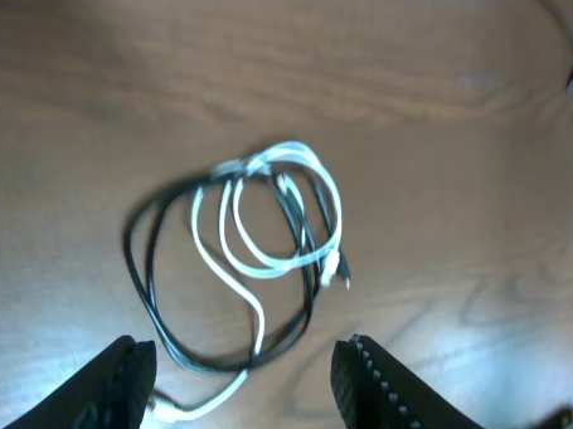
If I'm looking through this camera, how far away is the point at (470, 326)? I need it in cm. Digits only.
46.6

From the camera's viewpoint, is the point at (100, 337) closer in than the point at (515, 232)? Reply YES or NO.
YES

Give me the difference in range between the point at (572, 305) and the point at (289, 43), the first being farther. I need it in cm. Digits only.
27.2

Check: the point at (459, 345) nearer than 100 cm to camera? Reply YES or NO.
YES

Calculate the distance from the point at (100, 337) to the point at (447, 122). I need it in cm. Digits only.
39.1

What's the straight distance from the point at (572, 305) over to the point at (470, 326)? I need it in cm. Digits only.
23.9

